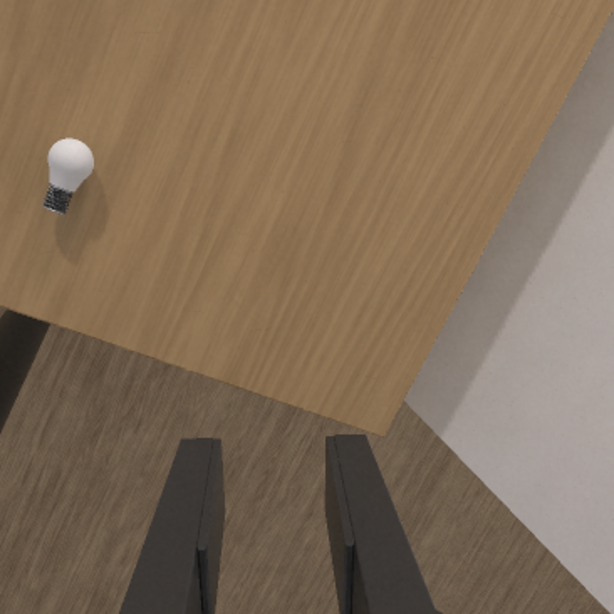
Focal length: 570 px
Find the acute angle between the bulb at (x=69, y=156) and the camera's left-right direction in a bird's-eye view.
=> 65°
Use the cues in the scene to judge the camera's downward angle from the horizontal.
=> 66°
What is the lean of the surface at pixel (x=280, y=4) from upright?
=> 90°
